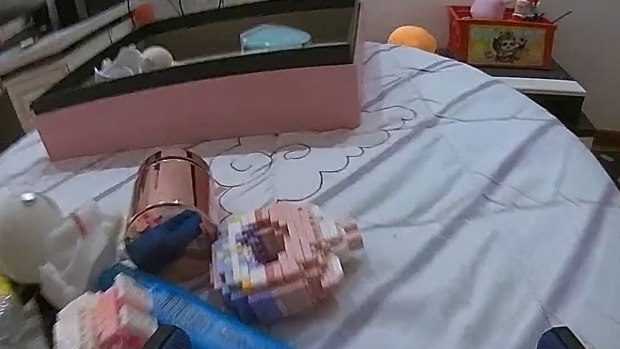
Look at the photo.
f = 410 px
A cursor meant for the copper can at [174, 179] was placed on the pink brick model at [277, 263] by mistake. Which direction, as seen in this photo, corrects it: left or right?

left

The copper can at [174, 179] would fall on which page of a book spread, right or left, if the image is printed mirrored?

right

